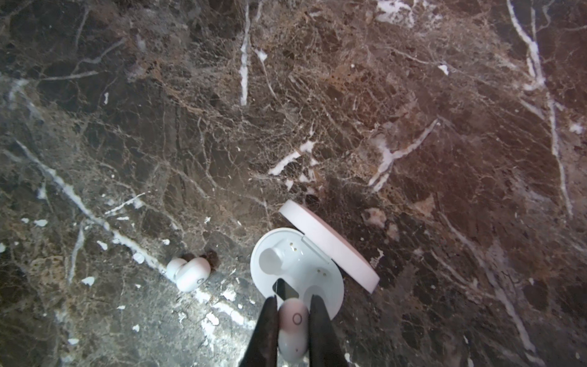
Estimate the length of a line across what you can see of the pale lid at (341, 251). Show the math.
Actual size ≈ 5.5 cm
Edge pixels: (286, 202), (377, 284)
Size in the image = √((377 − 286)² + (284 − 202)²) = 122 px
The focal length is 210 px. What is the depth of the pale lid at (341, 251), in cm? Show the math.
Depth = focal length × actual size / size in the image = 210 × 5.5 / 122 = 9.5 cm
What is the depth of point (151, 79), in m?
0.163
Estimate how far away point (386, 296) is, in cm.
13.5
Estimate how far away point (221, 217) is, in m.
0.145
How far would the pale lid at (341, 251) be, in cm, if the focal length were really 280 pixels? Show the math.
Depth = focal length × actual size / size in the image = 280 × 5.5 / 122 = 12.6 cm
